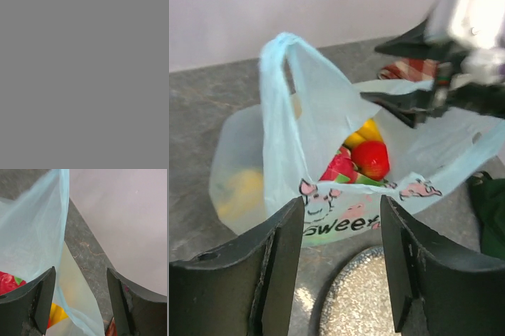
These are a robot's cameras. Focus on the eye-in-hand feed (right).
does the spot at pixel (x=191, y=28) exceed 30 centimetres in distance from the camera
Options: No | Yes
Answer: Yes
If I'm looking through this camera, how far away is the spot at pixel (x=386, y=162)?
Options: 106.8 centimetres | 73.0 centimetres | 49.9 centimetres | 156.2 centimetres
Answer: 49.9 centimetres
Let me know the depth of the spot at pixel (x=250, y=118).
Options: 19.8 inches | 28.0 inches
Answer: 19.8 inches
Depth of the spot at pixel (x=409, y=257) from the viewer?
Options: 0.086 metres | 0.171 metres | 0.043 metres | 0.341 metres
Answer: 0.086 metres
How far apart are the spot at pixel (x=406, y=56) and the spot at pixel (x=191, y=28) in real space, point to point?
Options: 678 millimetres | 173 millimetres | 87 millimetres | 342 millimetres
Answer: 342 millimetres
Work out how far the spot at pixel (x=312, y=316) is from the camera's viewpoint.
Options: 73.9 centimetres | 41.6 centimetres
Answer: 41.6 centimetres
